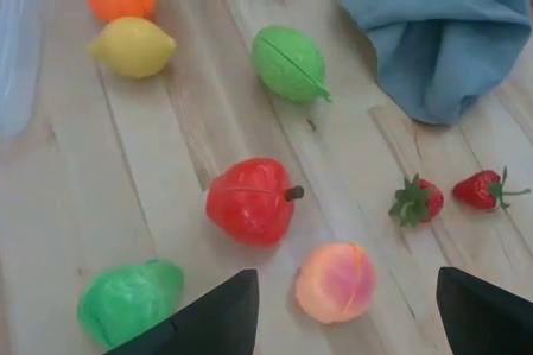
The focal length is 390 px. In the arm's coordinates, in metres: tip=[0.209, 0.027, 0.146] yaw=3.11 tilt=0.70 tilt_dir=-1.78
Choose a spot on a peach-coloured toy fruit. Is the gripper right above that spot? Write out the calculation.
Peach-coloured toy fruit: pixel (336, 284)
Spot straight below the gripper: (291, 321)
Gap right in the picture ~ 0.024 m
Gap up in the picture ~ 0.021 m
Picture right, in the arm's axes = (cos(yaw), sin(yaw)) = (cos(3.11), sin(3.11)) = (-1.000, 0.032)
Picture up, in the arm's axes = (-sin(yaw), cos(yaw)) = (-0.032, -1.000)
Move = gap right * picture right + gap up * picture up = 0.024 * (-1.000, 0.032) + 0.021 * (-0.032, -1.000) = (-0.025, -0.020) m
New position = tip + move = (0.209, 0.027) + (-0.025, -0.020) = (0.184, 0.007) m
Distance to move = sqrt((-0.025)**2 + (-0.020)**2) = 0.032 m
Lined up (within 0.02 m)? 0.032 >= 0.02, so no
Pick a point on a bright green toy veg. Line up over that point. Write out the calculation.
Bright green toy veg: pixel (129, 298)
Spot straight below the gripper: (291, 321)
Gap right in the picture ~ -0.096 m
Gap up in the picture ~ 0.008 m
Picture right, in the arm's axes = (cos(yaw), sin(yaw)) = (cos(3.11), sin(3.11)) = (-1.000, 0.032)
Picture up, in the arm's axes = (-sin(yaw), cos(yaw)) = (-0.032, -1.000)
Move = gap right * picture right + gap up * picture up = -0.096 * (-1.000, 0.032) + 0.008 * (-0.032, -1.000) = (0.096, -0.011) m
New position = tip + move = (0.209, 0.027) + (0.096, -0.011) = (0.305, 0.016) m
Distance to move = sqrt(0.096**2 + (-0.011)**2) = 0.097 m
Lined up already (within 0.02 m)? 0.097 >= 0.02, so no
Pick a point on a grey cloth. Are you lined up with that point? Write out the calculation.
Grey cloth: pixel (449, 42)
Spot straight below the gripper: (291, 321)
Gap right in the picture ~ 0.124 m
Gap up in the picture ~ 0.225 m
Picture right, in the arm's axes = (cos(yaw), sin(yaw)) = (cos(3.11), sin(3.11)) = (-1.000, 0.032)
Picture up, in the arm's axes = (-sin(yaw), cos(yaw)) = (-0.032, -1.000)
Move = gap right * picture right + gap up * picture up = 0.124 * (-1.000, 0.032) + 0.225 * (-0.032, -1.000) = (-0.131, -0.221) m
New position = tip + move = (0.209, 0.027) + (-0.131, -0.221) = (0.078, -0.194) m
Distance to move = sqrt((-0.131)**2 + (-0.221)**2) = 0.257 m
Lined up (within 0.02 m)? 0.257 >= 0.02, so no
